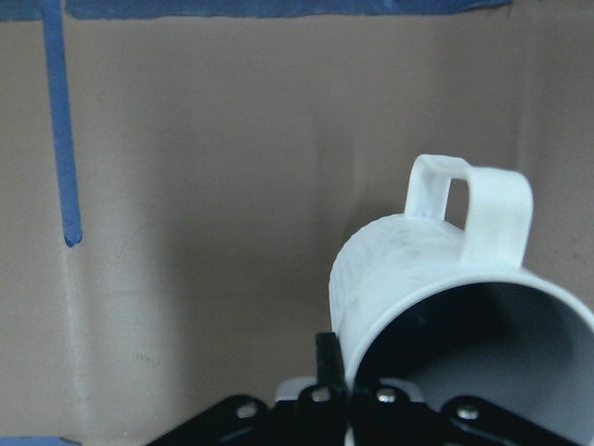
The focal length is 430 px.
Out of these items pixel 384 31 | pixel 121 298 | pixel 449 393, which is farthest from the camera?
pixel 121 298

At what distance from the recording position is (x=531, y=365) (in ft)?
0.539

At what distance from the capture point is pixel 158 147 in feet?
0.722

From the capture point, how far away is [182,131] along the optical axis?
0.219 metres

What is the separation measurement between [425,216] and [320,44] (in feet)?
0.328

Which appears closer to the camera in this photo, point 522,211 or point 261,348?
point 522,211

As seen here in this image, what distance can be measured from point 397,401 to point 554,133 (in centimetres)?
17.9

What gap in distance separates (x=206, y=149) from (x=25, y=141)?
3.69 inches

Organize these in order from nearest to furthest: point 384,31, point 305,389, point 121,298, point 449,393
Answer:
point 305,389 → point 449,393 → point 384,31 → point 121,298

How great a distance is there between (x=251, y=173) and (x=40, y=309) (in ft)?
0.457

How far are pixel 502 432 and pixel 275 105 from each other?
17.1 centimetres

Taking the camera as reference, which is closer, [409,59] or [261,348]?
[409,59]

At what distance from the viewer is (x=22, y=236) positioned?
22.8cm

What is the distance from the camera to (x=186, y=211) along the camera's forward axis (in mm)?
226

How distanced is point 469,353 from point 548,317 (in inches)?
1.72

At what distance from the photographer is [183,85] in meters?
0.215

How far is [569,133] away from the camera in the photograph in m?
0.222

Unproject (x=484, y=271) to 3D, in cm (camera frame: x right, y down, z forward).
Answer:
(5.8, 1.6, 13.5)

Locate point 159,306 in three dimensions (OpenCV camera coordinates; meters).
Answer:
(-0.077, 0.046, 0.234)

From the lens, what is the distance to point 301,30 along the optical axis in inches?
8.38

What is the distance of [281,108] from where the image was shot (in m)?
0.218

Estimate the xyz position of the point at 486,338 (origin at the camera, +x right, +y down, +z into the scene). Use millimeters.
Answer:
(83, 52, 191)
